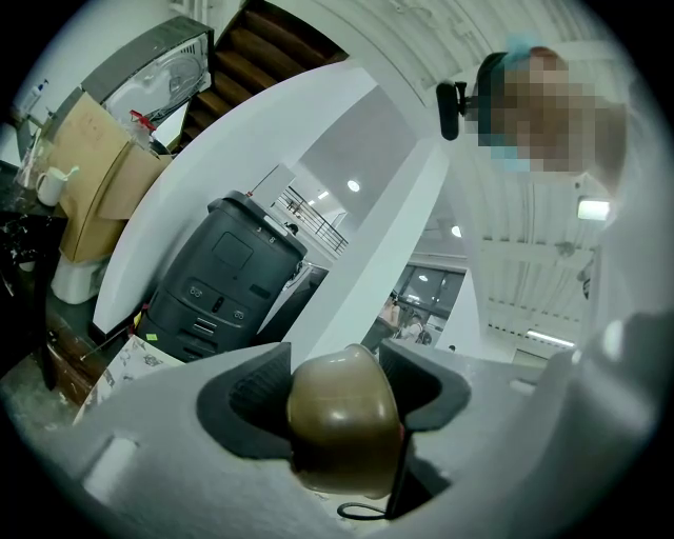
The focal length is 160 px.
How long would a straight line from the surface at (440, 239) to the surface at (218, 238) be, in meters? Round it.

approx. 6.2 metres

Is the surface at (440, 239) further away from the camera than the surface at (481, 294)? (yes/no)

yes

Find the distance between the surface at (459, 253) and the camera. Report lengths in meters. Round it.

approx. 5.0 metres

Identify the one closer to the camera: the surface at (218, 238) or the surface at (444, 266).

the surface at (218, 238)

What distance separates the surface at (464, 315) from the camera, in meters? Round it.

approx. 4.0 metres

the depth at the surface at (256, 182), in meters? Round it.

approx. 1.5 metres

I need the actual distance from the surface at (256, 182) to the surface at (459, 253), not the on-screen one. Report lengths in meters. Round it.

approx. 6.4 metres

